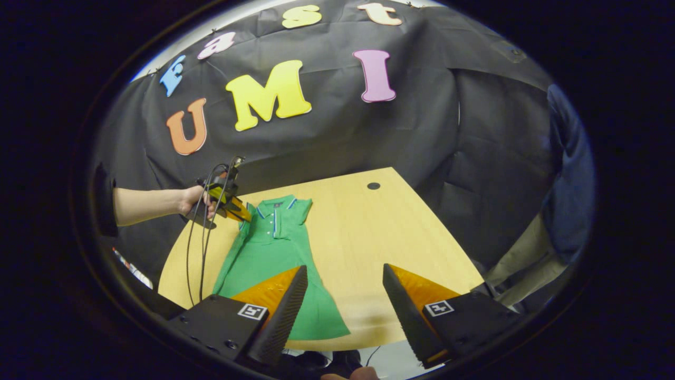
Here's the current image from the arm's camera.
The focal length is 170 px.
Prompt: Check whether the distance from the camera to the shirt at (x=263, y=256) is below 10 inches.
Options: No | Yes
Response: No

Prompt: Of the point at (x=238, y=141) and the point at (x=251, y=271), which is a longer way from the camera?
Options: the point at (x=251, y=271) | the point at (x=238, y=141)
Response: the point at (x=238, y=141)

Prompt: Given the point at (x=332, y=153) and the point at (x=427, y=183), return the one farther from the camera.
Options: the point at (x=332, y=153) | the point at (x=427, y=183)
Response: the point at (x=427, y=183)

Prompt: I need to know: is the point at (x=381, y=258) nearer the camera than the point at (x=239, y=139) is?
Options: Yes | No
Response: Yes

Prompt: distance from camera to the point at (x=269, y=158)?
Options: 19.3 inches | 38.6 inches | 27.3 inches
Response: 27.3 inches

